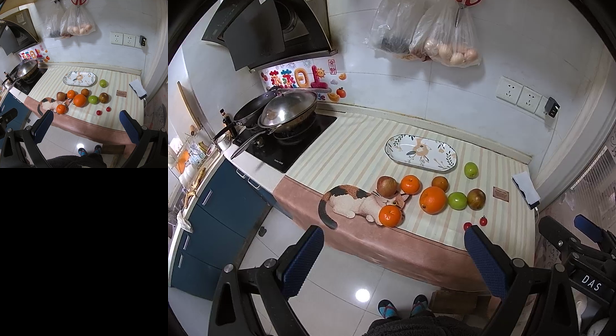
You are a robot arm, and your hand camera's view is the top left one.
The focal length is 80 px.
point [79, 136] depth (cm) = 99
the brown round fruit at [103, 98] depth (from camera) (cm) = 45
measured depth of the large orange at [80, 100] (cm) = 46
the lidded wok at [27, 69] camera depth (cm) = 68
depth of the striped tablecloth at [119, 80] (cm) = 59
